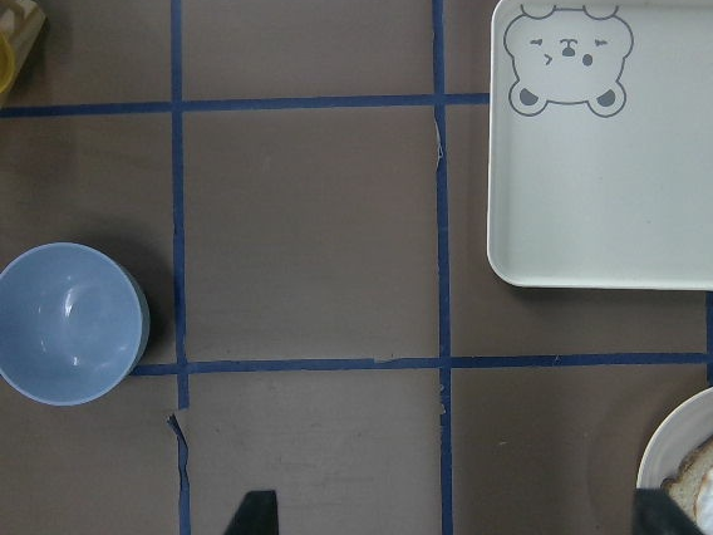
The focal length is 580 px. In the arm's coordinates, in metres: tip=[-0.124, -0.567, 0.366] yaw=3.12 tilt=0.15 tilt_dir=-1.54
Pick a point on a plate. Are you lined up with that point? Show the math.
Plate: at (645, 167)
Where the gripper would land: (426, 375)
Gap right in the image ≈ 0.199 m
Gap up in the image ≈ 0.182 m
Image right, in the arm's axes = (cos(yaw), sin(yaw)) = (cos(3.12), sin(3.12)) = (-1.000, 0.022)
Image up, in the arm's axes = (-sin(yaw), cos(yaw)) = (-0.022, -1.000)
Move = gap right · image right + gap up · image up = 0.199 · (-1.000, 0.022) + 0.182 · (-0.022, -1.000) = (-0.203, -0.178) m
Target = tip + move = (-0.124, -0.567) + (-0.203, -0.178) = (-0.327, -0.745) m
Distance to move = √((-0.203)² + (-0.178)²) = 0.270 m
Lined up (within 0.02 m)? 0.270 ≥ 0.02, so no
